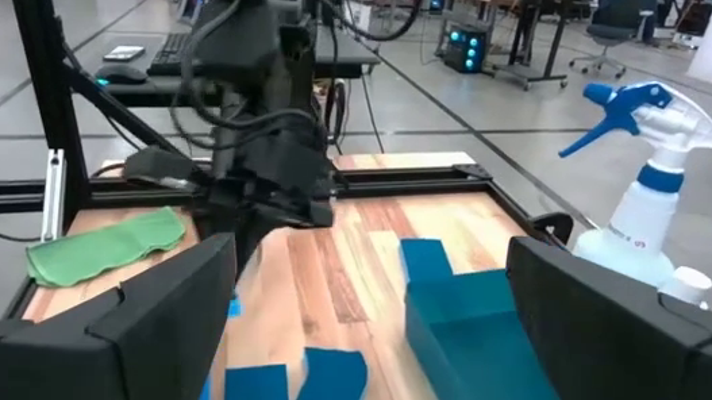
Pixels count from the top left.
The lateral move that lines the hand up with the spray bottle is 0.26 m right.
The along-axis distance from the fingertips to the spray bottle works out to 0.28 m.
